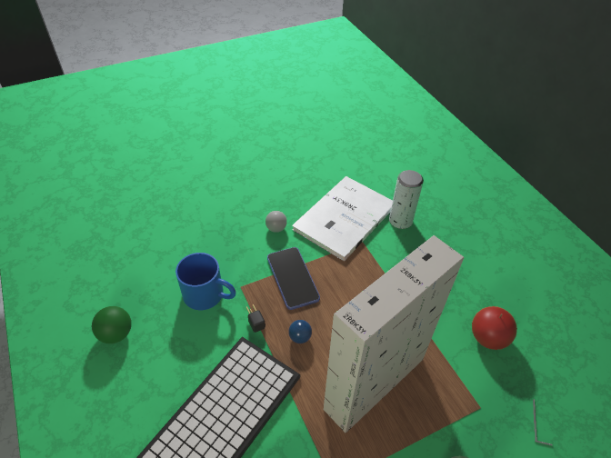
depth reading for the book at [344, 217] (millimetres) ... 1123
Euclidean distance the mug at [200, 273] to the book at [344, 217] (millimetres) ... 335
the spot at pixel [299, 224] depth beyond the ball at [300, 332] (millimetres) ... 205
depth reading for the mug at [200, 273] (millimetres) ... 1015
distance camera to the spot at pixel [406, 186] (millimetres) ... 1026
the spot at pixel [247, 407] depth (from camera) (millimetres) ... 833
